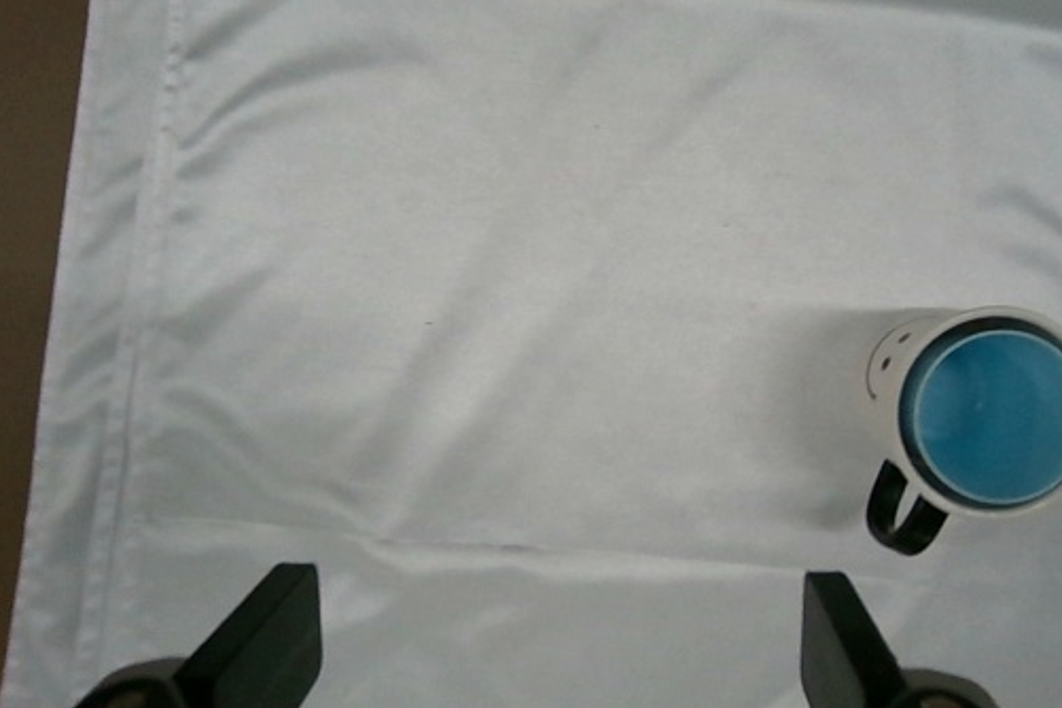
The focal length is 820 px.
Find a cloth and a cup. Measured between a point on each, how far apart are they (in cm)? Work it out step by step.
Cloth: at (492, 198), depth ~ 44.9 cm
Cup: at (997, 456), depth ~ 36.6 cm
Gap across the image ~ 26.9 cm
Depth gap = 44.9 - 36.6 = 8.3 cm
Total distance = sqrt(gap across the image**2 + depth gap**2) = sqrt(26.9**2 + 8.3**2) = 28.2 cm
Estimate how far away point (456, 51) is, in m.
0.45
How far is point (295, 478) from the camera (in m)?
0.46
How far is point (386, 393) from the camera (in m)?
0.45
